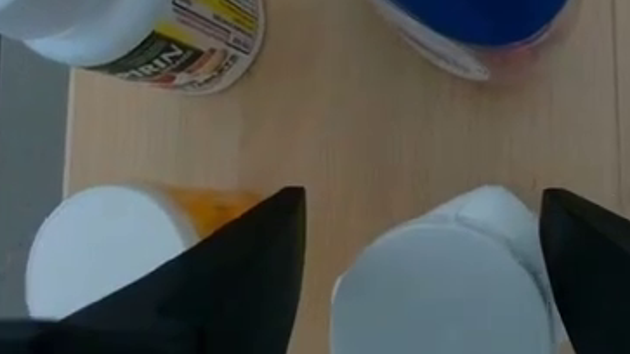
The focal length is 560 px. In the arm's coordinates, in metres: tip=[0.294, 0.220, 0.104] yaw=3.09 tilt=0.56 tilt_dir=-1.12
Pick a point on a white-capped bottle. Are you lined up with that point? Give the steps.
White-capped bottle: pixel (441, 321)
Going straight down, the gripper lands at: (436, 217)
Gap right in the picture ≈ 0.004 m
Gap up in the picture ≈ -0.018 m
Picture right, in the arm's axes = (cos(yaw), sin(yaw)) = (cos(3.09), sin(3.09)) = (-0.999, 0.052)
Picture up, in the arm's axes = (-sin(yaw), cos(yaw)) = (-0.052, -0.999)
Move = gap right · picture right + gap up · picture up = 0.004 · (-0.999, 0.052) + (-0.018) · (-0.052, -0.999) = (-0.003, 0.018) m
New position = tip + move = (0.294, 0.220) + (-0.003, 0.018) = (0.291, 0.238) m
Distance to move = √((-0.003)² + 0.018²) = 0.018 m
Lined up (within 0.02 m)? 0.018 < 0.02, so yes
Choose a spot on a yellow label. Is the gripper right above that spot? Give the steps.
Yellow label: pixel (217, 5)
Going straight down, the gripper lands at: (436, 217)
Gap right in the picture ≈ -0.072 m
Gap up in the picture ≈ 0.060 m
Picture right, in the arm's axes = (cos(yaw), sin(yaw)) = (cos(3.09), sin(3.09)) = (-0.999, 0.052)
Picture up, in the arm's axes = (-sin(yaw), cos(yaw)) = (-0.052, -0.999)
Move = gap right · picture right + gap up · picture up = -0.072 · (-0.999, 0.052) + 0.060 · (-0.052, -0.999) = (0.069, -0.064) m
New position = tip + move = (0.294, 0.220) + (0.069, -0.064) = (0.363, 0.156) m
Distance to move = √(0.069² + (-0.064)²) = 0.094 m
Lined up (within 0.02 m)? 0.094 ≥ 0.02, so no
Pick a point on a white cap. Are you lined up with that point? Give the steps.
White cap: pixel (112, 248)
Going straight down, the gripper lands at: (436, 217)
Gap right in the picture ≈ -0.077 m
Gap up in the picture ≈ -0.009 m
Picture right, in the arm's axes = (cos(yaw), sin(yaw)) = (cos(3.09), sin(3.09)) = (-0.999, 0.052)
Picture up, in the arm's axes = (-sin(yaw), cos(yaw)) = (-0.052, -0.999)
Move = gap right · picture right + gap up · picture up = -0.077 · (-0.999, 0.052) + (-0.009) · (-0.052, -0.999) = (0.077, 0.005) m
New position = tip + move = (0.294, 0.220) + (0.077, 0.005) = (0.371, 0.225) m
Distance to move = √(0.077² + 0.005²) = 0.077 m
Lined up (within 0.02 m)? 0.077 ≥ 0.02, so no
